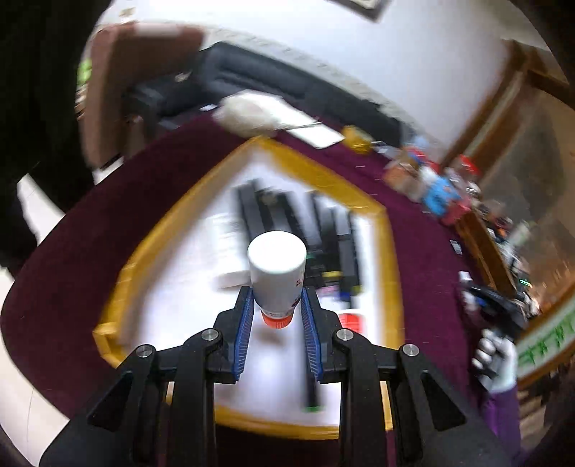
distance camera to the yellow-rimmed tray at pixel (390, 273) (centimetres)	23
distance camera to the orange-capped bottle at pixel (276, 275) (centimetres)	9
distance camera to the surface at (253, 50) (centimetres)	119
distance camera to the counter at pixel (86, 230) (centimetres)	15
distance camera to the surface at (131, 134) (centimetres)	101
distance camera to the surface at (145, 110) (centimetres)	91
